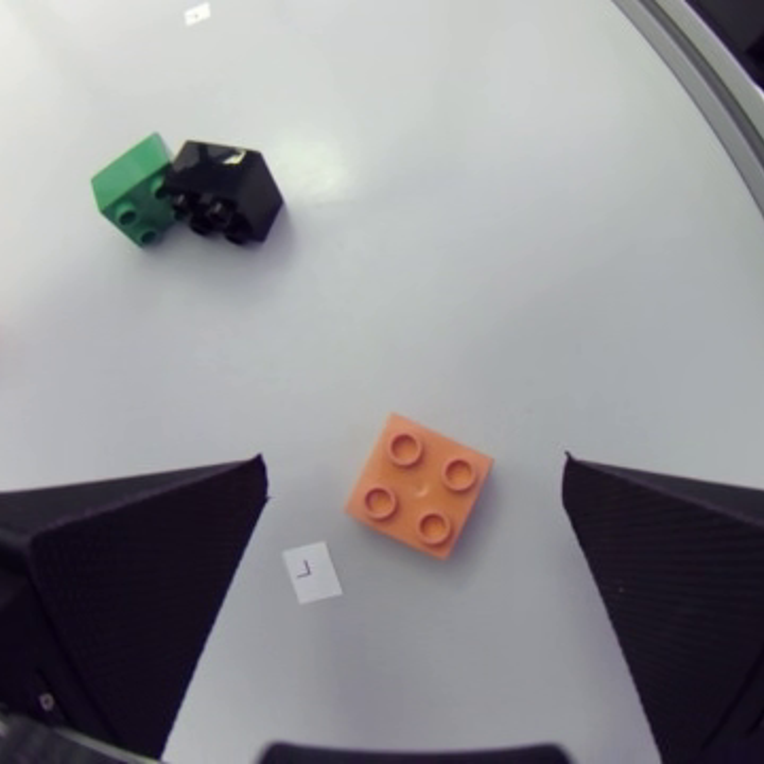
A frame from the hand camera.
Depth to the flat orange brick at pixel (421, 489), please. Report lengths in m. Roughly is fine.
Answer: I'd estimate 0.13m.
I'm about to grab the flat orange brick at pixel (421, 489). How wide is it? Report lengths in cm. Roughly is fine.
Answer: About 3cm, judging by the image.
